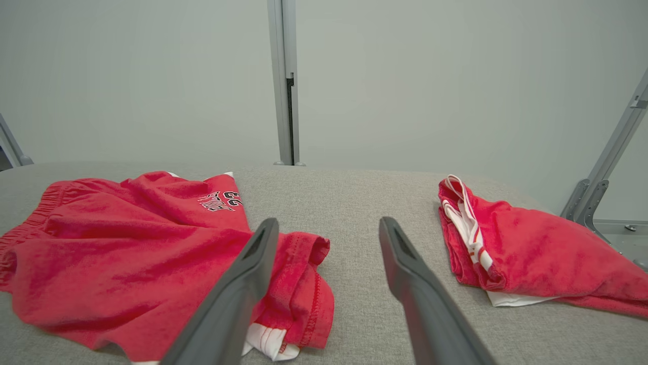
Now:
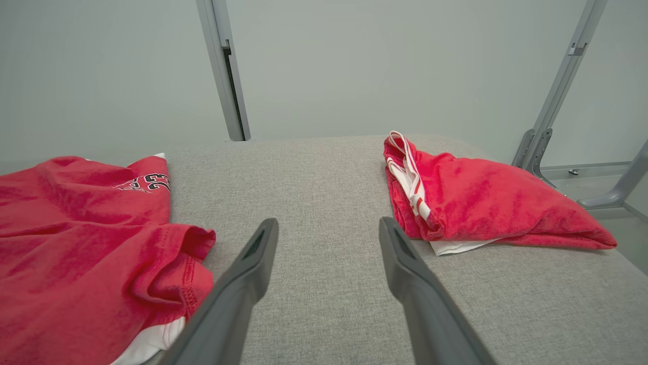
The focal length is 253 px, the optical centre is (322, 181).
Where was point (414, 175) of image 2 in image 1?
[472, 221]
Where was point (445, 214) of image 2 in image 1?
[507, 266]
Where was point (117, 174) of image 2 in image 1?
[198, 188]
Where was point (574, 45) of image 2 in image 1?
[637, 98]
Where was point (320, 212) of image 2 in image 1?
[376, 246]
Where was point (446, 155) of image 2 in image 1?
[503, 203]
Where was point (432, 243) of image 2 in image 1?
[489, 293]
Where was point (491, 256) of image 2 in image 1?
[550, 314]
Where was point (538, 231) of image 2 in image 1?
[599, 294]
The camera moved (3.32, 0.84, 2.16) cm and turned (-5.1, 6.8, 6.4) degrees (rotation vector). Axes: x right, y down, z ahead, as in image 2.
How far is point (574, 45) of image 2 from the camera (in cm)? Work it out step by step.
In image 1: (637, 98)
Lens distortion: too large to triangulate
Depth ≈ 69.0 cm
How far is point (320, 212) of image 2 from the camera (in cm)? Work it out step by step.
In image 1: (376, 246)
Lens distortion: small
With the camera's turn undone = (376, 246) rotated by (5.1, -6.8, -6.4) degrees = (350, 217)
Shift in x = 350 - 320 = 30 px
Pixels from centre = 350 - 322 = 28 px
Depth = (focal length * move right - pixels from centre * move ahead) / shift = (253 * 3.32 - 28 * 2.16) / 30 = (839.96 - 60.48) / 30 = 779.48 / 30 = 26.0 cm
